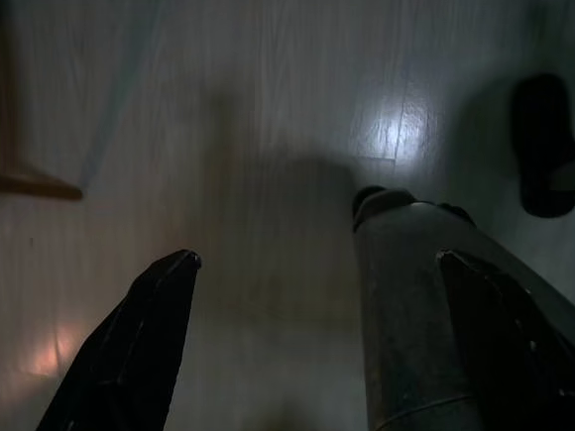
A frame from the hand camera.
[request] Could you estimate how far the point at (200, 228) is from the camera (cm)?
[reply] about 62.6cm
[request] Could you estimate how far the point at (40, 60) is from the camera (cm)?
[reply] about 59.3cm
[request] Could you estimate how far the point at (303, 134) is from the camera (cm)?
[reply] about 57.8cm
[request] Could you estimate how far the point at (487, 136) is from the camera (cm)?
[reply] about 55.0cm
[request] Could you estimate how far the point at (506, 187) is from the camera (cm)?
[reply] about 56.4cm
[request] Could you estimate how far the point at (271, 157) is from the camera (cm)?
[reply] about 59.1cm
